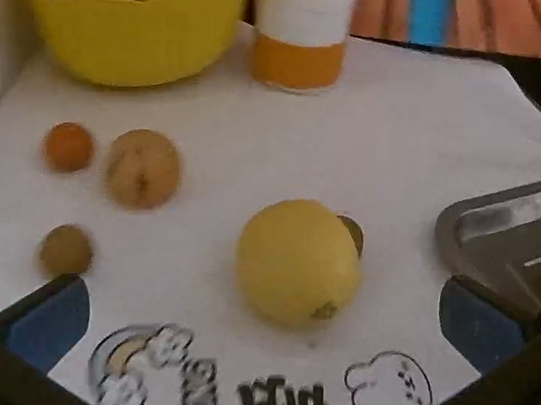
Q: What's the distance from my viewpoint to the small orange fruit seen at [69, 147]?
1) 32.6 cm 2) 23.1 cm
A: 1
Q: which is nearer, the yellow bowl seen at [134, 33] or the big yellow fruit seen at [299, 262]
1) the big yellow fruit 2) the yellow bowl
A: 1
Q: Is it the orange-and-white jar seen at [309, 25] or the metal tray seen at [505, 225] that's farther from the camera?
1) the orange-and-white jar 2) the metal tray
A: 1
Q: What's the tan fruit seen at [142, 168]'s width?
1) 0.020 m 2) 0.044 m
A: 2
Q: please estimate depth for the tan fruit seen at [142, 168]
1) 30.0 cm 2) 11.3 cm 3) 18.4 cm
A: 1
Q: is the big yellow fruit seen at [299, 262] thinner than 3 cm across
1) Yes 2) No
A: 2
